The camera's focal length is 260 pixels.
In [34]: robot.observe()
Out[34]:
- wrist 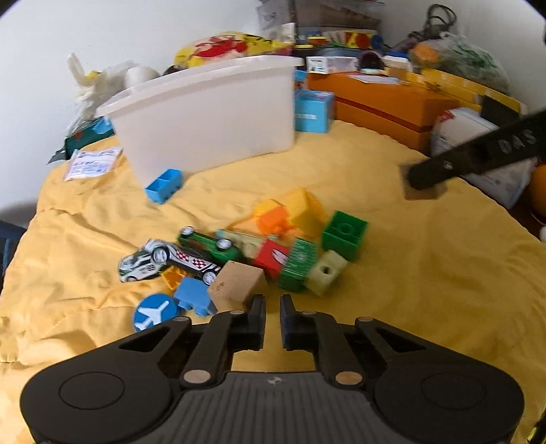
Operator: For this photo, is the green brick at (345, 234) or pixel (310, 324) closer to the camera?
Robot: pixel (310, 324)
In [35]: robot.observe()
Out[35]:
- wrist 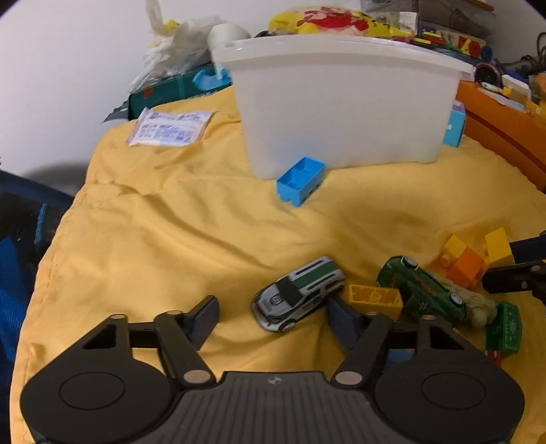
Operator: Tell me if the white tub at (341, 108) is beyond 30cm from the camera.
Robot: nope
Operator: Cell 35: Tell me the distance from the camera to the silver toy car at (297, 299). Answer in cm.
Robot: 14cm
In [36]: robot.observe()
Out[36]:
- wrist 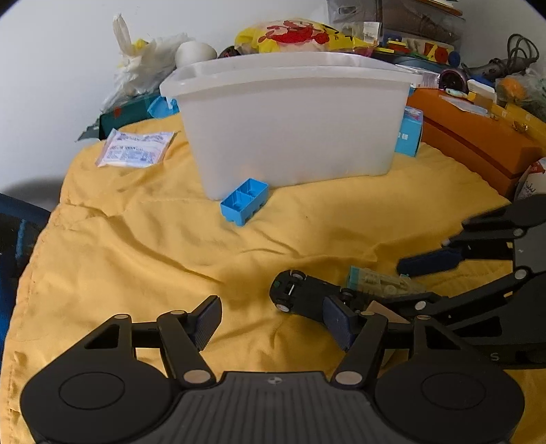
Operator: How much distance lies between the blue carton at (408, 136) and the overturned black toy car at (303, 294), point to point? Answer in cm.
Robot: 31cm
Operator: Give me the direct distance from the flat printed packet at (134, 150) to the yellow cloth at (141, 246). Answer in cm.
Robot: 21cm
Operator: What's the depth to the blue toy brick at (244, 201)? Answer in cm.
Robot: 25cm
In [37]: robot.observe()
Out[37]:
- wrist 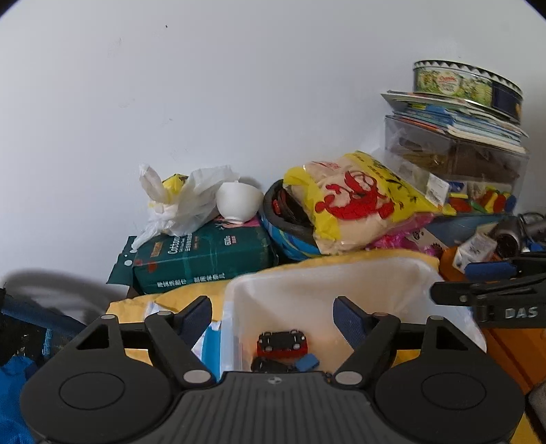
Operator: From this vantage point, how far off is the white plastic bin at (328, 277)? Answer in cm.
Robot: 31cm
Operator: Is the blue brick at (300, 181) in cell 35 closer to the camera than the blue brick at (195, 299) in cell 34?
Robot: nope
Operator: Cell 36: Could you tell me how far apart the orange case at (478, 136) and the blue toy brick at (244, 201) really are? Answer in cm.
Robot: 36cm
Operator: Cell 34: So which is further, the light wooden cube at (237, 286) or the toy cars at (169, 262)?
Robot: the toy cars
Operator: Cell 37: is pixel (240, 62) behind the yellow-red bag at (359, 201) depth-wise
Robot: yep
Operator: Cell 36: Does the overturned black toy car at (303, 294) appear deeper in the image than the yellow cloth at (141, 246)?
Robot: nope
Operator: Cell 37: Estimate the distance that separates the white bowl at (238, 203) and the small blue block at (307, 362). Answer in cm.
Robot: 31cm
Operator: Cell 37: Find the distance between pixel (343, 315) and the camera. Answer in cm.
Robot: 12cm
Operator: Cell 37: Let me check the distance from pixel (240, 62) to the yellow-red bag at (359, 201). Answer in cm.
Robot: 37cm
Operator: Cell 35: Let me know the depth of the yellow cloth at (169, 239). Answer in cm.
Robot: 20cm
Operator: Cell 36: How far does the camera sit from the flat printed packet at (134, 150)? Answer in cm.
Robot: 35cm
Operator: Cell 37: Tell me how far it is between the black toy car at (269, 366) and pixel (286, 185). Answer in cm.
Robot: 36cm
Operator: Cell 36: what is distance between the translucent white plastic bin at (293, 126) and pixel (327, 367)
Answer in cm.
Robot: 21cm
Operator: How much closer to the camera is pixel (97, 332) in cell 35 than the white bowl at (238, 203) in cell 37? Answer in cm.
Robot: 42cm
